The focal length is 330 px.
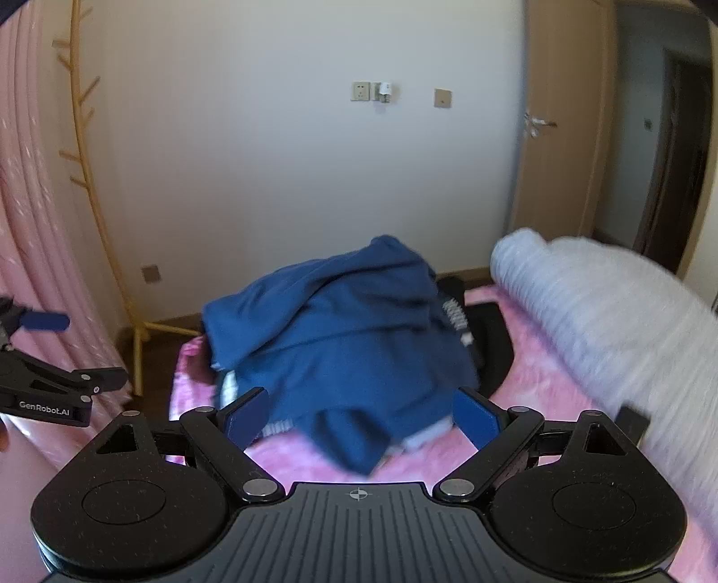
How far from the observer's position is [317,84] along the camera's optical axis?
1.055m

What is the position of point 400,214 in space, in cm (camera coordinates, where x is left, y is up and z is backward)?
(-22.5, 39.4, -145.8)

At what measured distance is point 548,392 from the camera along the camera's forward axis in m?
0.553

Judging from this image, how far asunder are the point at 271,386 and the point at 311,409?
63 millimetres

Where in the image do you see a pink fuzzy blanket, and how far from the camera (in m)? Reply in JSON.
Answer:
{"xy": [538, 358], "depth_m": 0.617}

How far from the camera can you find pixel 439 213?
1.491 meters

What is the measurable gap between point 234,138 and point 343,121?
435 millimetres

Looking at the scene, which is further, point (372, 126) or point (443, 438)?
point (372, 126)

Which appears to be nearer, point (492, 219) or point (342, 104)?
point (342, 104)

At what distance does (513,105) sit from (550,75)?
0.930ft

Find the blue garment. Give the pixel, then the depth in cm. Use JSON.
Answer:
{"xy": [341, 332], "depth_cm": 42.9}

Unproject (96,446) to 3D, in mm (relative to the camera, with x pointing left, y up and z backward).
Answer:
(61, -35, -55)

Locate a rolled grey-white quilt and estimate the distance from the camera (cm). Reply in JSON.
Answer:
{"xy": [606, 314], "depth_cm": 58.1}

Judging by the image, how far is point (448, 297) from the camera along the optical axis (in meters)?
0.501

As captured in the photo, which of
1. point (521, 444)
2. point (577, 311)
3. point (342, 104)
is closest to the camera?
point (521, 444)

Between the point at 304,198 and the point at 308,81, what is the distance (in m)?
0.490

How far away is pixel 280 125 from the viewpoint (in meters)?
1.117

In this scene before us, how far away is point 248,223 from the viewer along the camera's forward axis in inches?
51.73

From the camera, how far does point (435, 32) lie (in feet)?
3.228

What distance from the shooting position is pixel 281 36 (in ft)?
2.963
